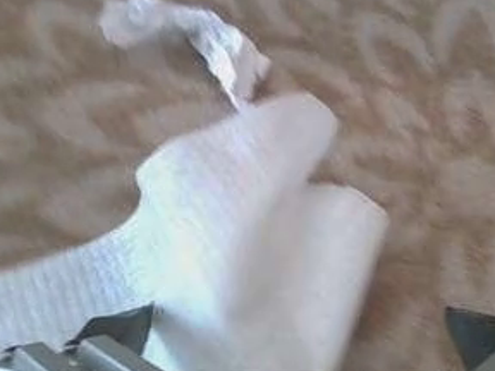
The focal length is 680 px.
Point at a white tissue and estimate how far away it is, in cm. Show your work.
Position in the image: (140, 18)
Endpoints: (109, 0), (262, 79)
Size in the image = sqrt((262 - 109)^2 + (79 - 0)^2) = 172 px
Real size ≈ 7.7 cm
Distance = focal length * real size / size in the image = 680 * 7.7 / 172 = 30.4 cm
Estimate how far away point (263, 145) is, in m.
0.266
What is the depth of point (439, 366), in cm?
23.4
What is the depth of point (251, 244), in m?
0.235
